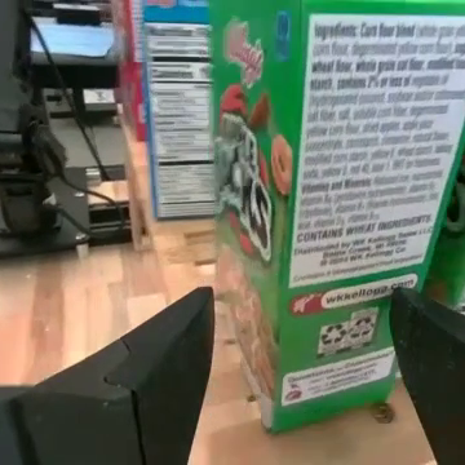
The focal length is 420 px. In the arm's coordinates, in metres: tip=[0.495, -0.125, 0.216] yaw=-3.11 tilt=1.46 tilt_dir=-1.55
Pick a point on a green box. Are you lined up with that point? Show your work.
Green box: pixel (345, 194)
Where the gripper would land if lowered straight down: (300, 358)
Error right in the image: about 0.005 m
Error up in the image: about -0.005 m (measured parallel to the ground, though from here the point appears above the landing spot)
Image right, in the arm's axes = (cos(yaw), sin(yaw)) = (cos(-3.11), sin(-3.11)) = (-1.000, -0.032)
Image up, in the arm's axes = (-sin(yaw), cos(yaw)) = (0.032, -1.000)
Move = error right * image right + error up * image up = 0.005 * (-1.000, -0.032) + (-0.005) * (0.032, -1.000) = (-0.005, 0.005) m
New position = tip + move = (0.495, -0.125) + (-0.005, 0.005) = (0.490, -0.120) m
Distance to move = sqrt((-0.005)^2 + 0.005^2) = 0.007 m
Lined up (within 0.02 m)? 0.007 < 0.02, so yes
